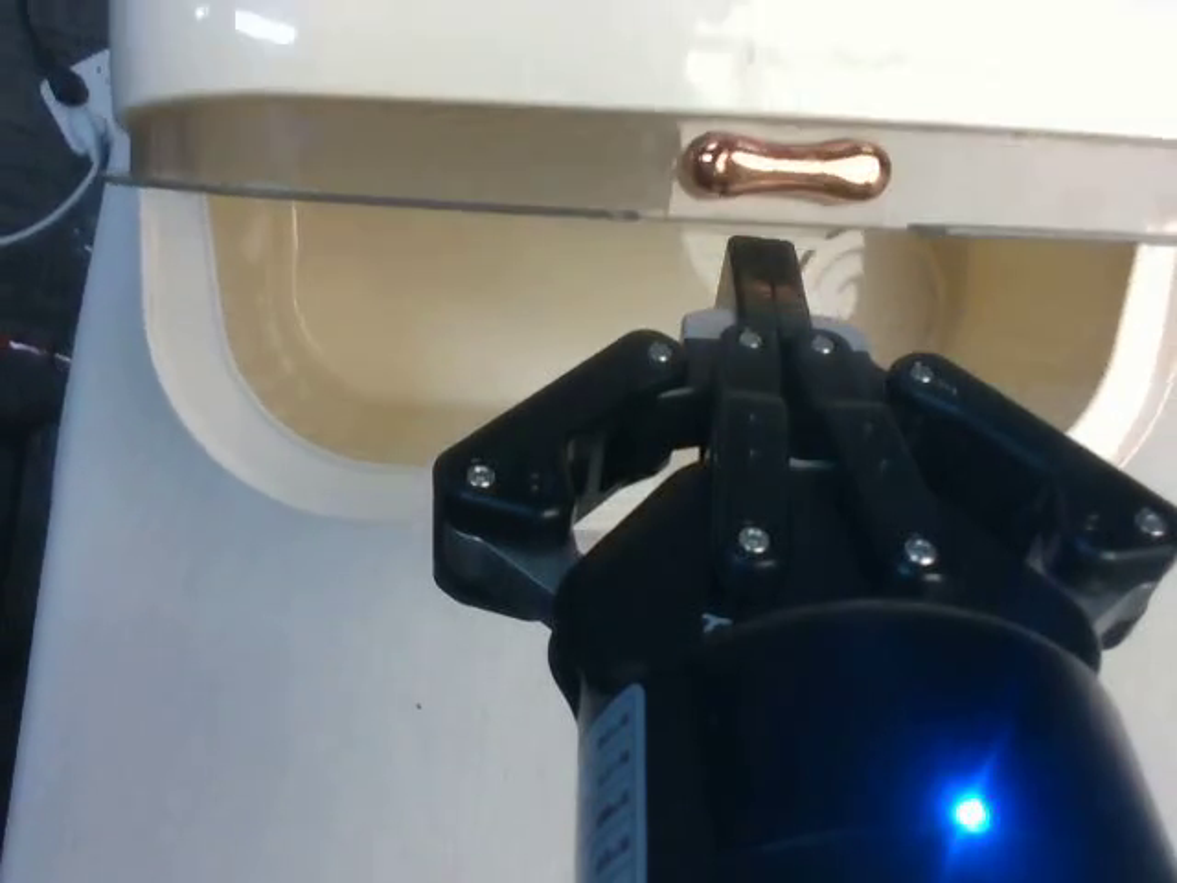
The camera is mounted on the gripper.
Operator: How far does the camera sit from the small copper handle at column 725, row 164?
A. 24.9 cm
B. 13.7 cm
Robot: A.
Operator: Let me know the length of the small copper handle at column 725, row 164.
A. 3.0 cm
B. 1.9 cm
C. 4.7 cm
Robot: C.
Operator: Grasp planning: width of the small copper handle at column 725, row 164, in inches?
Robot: 0.4 in
